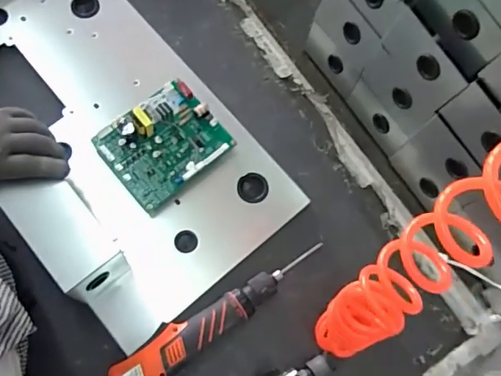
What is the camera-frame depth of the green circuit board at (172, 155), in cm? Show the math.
Edge pixels: (119, 180), (206, 105)
Actual span across the view ≈ 14.9 cm
Apparent span = √((206 - 119)² + (180 - 105)²) = 115 px
Focal length ≈ 470 px
Depth = focal length × actual span / apparent span = 470 × 14.9 / 115 = 60.9 cm
